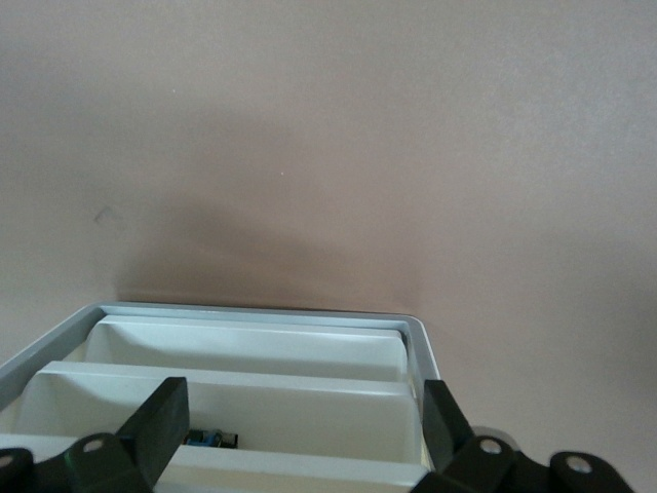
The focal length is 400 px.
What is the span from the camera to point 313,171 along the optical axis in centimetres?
29.6

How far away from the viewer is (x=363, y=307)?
33.1 cm

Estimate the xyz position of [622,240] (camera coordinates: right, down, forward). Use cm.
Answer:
(21.5, -0.7, 29.1)

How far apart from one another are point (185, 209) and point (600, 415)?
39.4 cm

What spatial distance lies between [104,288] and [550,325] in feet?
1.248

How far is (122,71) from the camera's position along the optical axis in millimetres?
285

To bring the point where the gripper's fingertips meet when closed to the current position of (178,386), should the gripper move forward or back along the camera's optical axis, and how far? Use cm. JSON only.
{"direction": "back", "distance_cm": 2.5}

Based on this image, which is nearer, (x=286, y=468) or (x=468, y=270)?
(x=286, y=468)

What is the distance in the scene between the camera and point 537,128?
27.0 cm

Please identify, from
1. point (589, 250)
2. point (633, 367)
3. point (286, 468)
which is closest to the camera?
point (286, 468)

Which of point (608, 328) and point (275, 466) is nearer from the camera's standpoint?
point (275, 466)

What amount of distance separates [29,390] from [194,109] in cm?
21.9

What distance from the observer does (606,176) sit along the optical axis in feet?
0.907

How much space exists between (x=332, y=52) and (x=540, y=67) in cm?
13.7

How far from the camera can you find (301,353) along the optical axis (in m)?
0.323

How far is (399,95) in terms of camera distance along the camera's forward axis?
0.272 meters

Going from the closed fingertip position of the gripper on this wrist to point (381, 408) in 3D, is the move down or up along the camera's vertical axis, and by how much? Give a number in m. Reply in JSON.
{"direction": "down", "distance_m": 0.038}

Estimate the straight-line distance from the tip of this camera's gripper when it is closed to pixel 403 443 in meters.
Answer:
0.130

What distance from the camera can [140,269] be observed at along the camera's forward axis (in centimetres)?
33.9

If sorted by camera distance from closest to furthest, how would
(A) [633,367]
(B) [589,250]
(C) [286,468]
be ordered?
(C) [286,468] < (B) [589,250] < (A) [633,367]

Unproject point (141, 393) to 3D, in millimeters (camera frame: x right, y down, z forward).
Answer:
(-129, 97, 268)

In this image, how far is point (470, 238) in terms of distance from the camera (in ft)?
0.989

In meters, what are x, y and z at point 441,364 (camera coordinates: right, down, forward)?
(0.095, 0.097, 0.342)

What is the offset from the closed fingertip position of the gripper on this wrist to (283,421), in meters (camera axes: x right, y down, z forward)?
(-0.022, 0.053, 0.103)

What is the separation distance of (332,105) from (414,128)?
0.060m

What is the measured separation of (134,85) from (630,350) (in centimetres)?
43.6
